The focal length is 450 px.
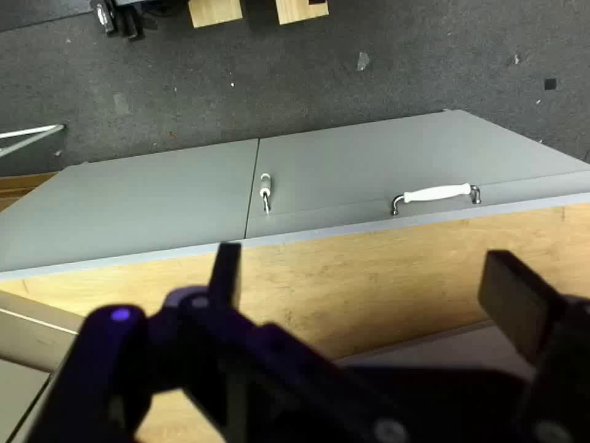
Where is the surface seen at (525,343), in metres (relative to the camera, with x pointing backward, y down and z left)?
(-0.136, 0.036, -0.067)

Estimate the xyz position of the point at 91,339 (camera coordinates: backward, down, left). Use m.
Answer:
(-0.097, 0.026, 0.045)

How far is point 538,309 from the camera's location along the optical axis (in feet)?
0.429

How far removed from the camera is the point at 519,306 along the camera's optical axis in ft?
0.462

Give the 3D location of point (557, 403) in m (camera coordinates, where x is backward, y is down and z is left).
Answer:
(-0.077, 0.030, -0.043)

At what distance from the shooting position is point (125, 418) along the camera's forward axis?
89mm

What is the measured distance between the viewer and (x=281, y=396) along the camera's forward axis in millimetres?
82

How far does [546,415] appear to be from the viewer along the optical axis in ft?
0.244

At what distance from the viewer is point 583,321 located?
4.52 inches

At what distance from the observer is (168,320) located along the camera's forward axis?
0.376 ft

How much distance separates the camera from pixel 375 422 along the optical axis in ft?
0.232

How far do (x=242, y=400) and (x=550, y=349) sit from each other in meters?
0.066

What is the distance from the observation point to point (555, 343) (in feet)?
0.326
